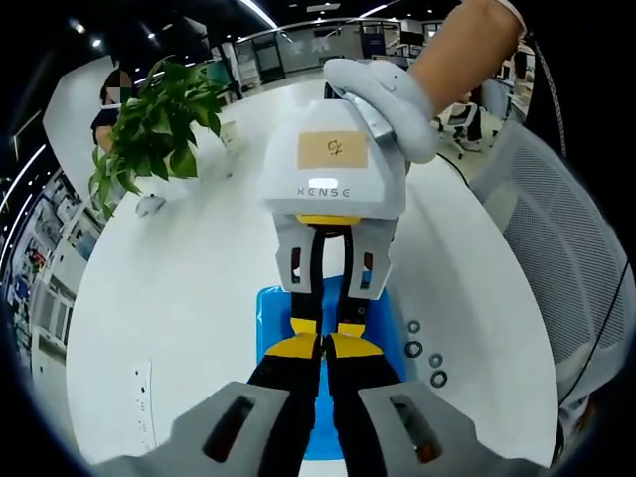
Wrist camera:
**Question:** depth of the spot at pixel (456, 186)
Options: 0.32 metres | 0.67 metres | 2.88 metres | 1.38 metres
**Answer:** 0.32 metres

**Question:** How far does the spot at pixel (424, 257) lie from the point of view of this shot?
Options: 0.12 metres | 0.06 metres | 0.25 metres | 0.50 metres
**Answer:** 0.25 metres

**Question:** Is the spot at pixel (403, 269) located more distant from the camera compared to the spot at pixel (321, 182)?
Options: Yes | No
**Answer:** Yes

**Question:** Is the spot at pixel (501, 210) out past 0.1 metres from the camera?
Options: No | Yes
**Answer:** Yes

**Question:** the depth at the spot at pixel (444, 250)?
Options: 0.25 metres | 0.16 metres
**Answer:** 0.25 metres

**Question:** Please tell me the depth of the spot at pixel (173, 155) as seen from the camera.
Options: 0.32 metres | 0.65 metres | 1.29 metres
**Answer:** 0.32 metres

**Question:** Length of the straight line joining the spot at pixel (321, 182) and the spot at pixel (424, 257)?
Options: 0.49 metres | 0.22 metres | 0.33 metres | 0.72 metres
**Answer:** 0.22 metres

